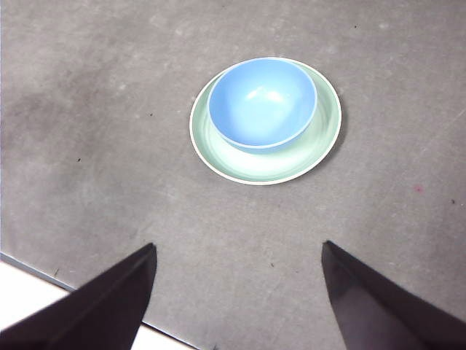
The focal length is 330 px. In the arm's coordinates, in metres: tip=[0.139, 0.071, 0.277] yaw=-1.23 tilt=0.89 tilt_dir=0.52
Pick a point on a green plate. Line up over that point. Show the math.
Green plate: at (285, 164)
Going straight down, the gripper lands at: (288, 319)
Gap right in the picture ≈ 0.008 m
Gap up in the picture ≈ 0.184 m
Picture right, in the arm's axes = (cos(yaw), sin(yaw)) = (cos(-1.23), sin(-1.23)) = (0.334, -0.942)
Picture up, in the arm's axes = (-sin(yaw), cos(yaw)) = (0.942, 0.334)
Move = gap right × picture right + gap up × picture up = 0.008 × (0.334, -0.942) + 0.184 × (0.942, 0.334) = (0.176, 0.054) m
Goal = tip + move = (0.139, 0.071) + (0.176, 0.054) = (0.315, 0.125) m
Distance to move = √(0.176² + 0.054²) = 0.184 m
Already lined up (within 0.02 m)? 0.184 ≥ 0.02, so no
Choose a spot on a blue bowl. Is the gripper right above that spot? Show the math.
Blue bowl: at (263, 101)
Going straight down, the gripper lands at: (288, 319)
Gap right in the picture ≈ -0.019 m
Gap up in the picture ≈ 0.289 m
Picture right, in the arm's axes = (cos(yaw), sin(yaw)) = (cos(-1.23), sin(-1.23)) = (0.334, -0.942)
Picture up, in the arm's axes = (-sin(yaw), cos(yaw)) = (0.942, 0.334)
Move = gap right × picture right + gap up × picture up = -0.019 × (0.334, -0.942) + 0.289 × (0.942, 0.334) = (0.266, 0.114) m
Goal = tip + move = (0.139, 0.071) + (0.266, 0.114) = (0.405, 0.185) m
Distance to move = √(0.266² + 0.114²) = 0.289 m
Lined up (within 0.02 m)? 0.289 ≥ 0.02, so no
